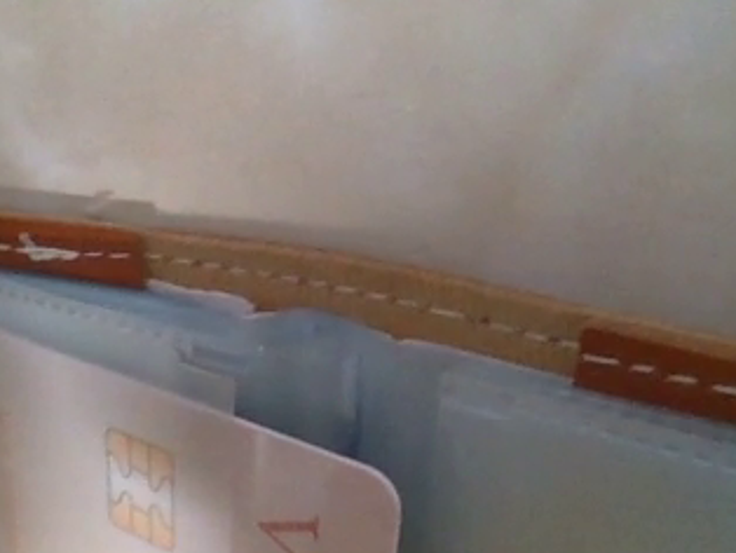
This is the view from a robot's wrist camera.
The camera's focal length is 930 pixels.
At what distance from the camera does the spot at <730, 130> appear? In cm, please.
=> around 7.3 cm
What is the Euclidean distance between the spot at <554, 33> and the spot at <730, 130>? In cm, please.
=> around 1.5 cm
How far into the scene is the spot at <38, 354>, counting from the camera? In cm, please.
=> around 9.0 cm
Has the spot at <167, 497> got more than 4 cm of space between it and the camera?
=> yes
